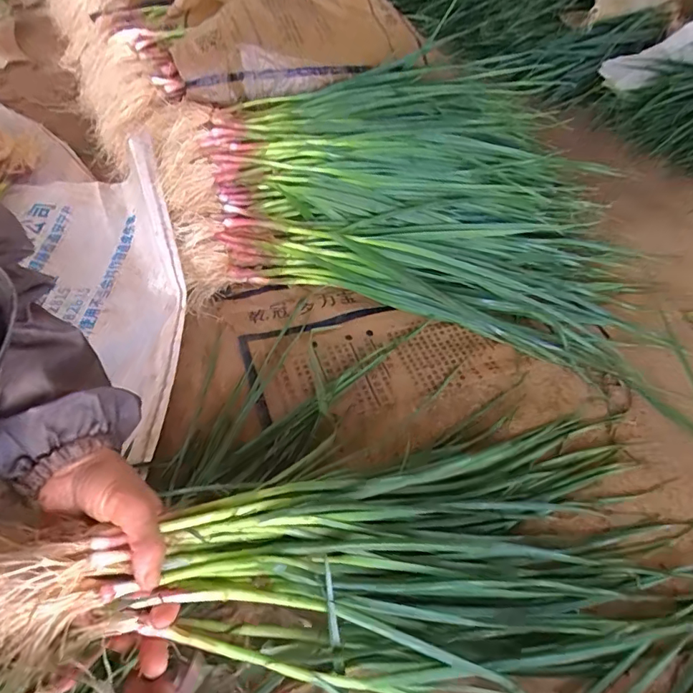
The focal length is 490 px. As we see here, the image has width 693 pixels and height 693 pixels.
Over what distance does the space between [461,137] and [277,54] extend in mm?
352

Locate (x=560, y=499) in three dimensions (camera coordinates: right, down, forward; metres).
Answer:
(0.229, 0.164, 0.520)

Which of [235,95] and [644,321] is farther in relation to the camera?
[235,95]

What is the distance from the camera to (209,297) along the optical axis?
2.230 ft

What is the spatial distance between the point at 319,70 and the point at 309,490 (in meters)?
0.769

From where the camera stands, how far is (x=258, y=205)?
730 mm

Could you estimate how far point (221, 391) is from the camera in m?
0.593

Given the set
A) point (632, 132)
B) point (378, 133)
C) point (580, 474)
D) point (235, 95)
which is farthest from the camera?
point (632, 132)

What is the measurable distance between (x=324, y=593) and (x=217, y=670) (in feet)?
0.414

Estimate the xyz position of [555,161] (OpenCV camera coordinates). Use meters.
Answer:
(0.348, -0.308, 0.808)

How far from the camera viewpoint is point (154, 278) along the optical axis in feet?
2.253

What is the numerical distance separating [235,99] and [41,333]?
620mm

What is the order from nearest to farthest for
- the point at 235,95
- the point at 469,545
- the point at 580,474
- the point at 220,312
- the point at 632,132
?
the point at 469,545
the point at 580,474
the point at 220,312
the point at 235,95
the point at 632,132

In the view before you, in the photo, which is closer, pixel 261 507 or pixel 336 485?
pixel 261 507

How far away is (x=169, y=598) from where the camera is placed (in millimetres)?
319

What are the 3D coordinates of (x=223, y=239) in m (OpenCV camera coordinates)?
(-0.172, -0.150, 0.682)

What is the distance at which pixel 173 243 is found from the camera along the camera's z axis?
67.7cm

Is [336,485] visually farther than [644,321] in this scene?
No

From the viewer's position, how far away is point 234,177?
2.290ft

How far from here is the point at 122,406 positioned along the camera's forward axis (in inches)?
14.88

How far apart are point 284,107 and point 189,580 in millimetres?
708

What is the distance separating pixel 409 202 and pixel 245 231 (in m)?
0.251

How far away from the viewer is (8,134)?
3.032 ft
